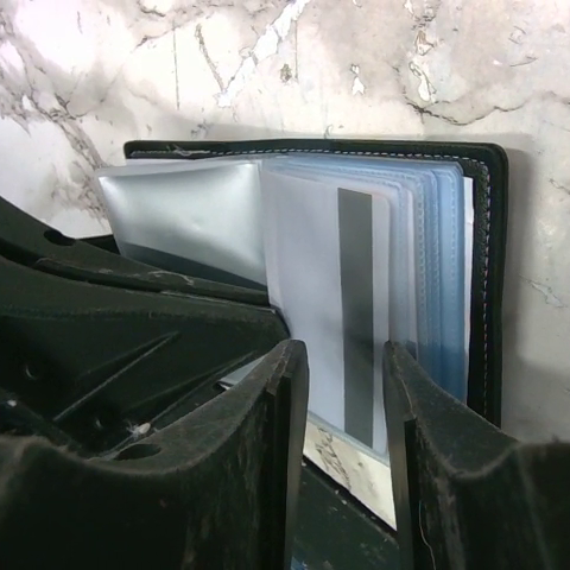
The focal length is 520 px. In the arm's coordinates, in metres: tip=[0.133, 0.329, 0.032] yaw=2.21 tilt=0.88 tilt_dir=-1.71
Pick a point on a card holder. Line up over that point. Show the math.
Card holder: at (480, 159)
Going straight down, the gripper lands at: (366, 343)
Offset right in the image ~ 0.031 m
Offset up in the image ~ 0.054 m
Image right, in the arm's axes = (cos(yaw), sin(yaw)) = (cos(2.21), sin(2.21)) = (-0.597, 0.803)
Image up, in the arm's axes = (-sin(yaw), cos(yaw)) = (-0.803, -0.597)
Move = offset right * image right + offset up * image up = 0.031 * (-0.597, 0.803) + 0.054 * (-0.803, -0.597) = (-0.062, -0.007) m
New position = tip + move = (0.133, 0.329) + (-0.062, -0.007) = (0.071, 0.322) m
Length of the move = sqrt((-0.062)**2 + (-0.007)**2) = 0.062 m
Lined up to begin with (within 0.02 m)? 0.062 >= 0.02, so no
